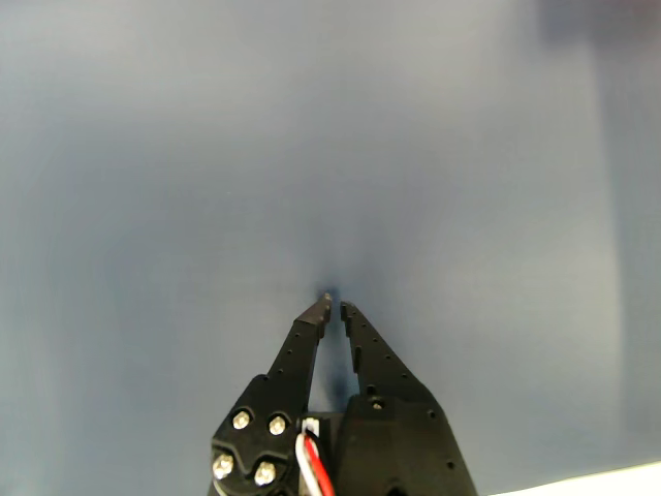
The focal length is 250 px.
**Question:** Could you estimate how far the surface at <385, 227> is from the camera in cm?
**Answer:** 14.7 centimeters

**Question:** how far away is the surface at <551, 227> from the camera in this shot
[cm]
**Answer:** 14.1 centimeters

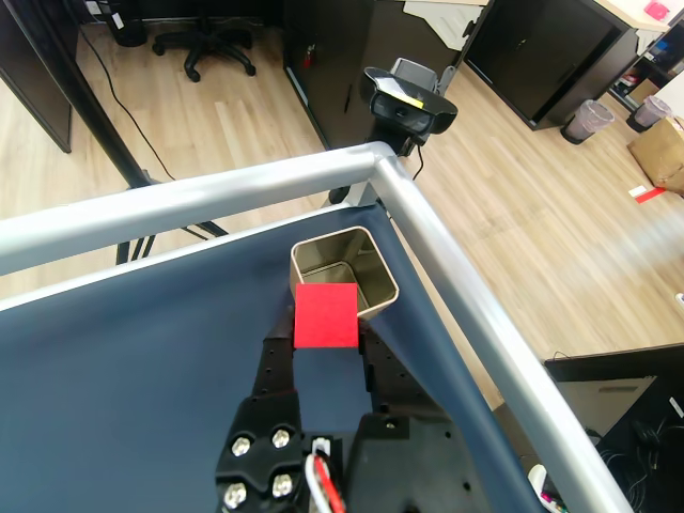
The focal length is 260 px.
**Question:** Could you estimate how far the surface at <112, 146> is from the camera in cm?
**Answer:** 46.4 centimeters

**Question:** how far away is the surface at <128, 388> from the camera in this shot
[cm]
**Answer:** 23.5 centimeters

